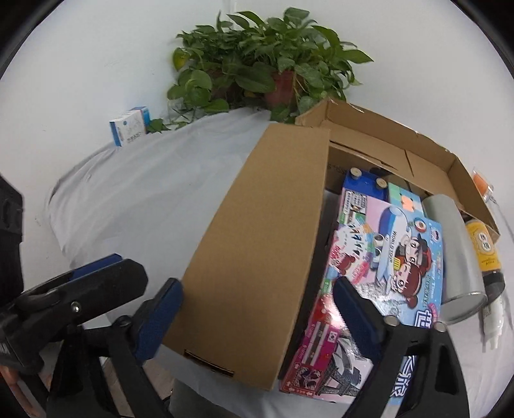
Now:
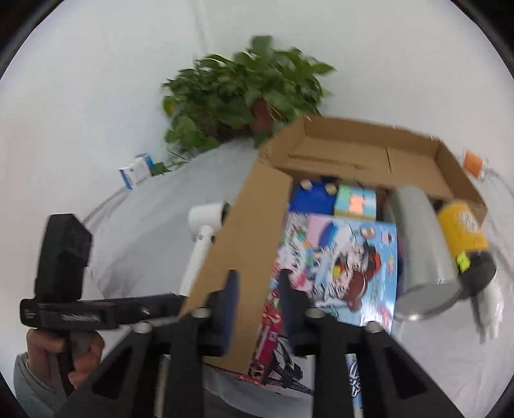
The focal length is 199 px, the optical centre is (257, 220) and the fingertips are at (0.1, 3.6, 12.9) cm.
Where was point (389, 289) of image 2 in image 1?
[437, 288]
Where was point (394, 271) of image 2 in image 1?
[441, 270]
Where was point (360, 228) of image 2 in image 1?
[414, 220]
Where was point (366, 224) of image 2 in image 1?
[418, 217]
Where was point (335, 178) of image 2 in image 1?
[382, 171]
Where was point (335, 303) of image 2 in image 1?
[396, 297]
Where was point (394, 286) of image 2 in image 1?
[440, 285]
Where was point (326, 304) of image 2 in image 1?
[388, 298]
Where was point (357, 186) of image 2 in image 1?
[403, 183]
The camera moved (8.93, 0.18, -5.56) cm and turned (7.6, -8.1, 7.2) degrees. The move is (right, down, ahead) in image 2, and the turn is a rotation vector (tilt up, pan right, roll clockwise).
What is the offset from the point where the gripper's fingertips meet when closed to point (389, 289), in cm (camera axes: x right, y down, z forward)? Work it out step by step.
Same point in image 1: (437, 288)
Lens distortion: too large to triangulate
Depth by eye: about 14.7 cm
Right of the camera: about 12.3 cm
Down from the camera: about 6.4 cm
Offset = (right, down, depth) - fingertips = (12.3, 6.4, 14.7) - (0.1, 3.6, 12.9) = (12.2, 2.8, 1.8) cm
Between the fingers? no
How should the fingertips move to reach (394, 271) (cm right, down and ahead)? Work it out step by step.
Same point in image 1: (441, 270)
Lens distortion: too large to triangulate
Depth by eye: about 15.7 cm
Right of the camera: about 13.5 cm
Down from the camera: about 5.0 cm
Offset = (right, down, depth) - fingertips = (13.5, 5.0, 15.7) - (0.1, 3.6, 12.9) = (13.4, 1.4, 2.8) cm
Between the fingers? no
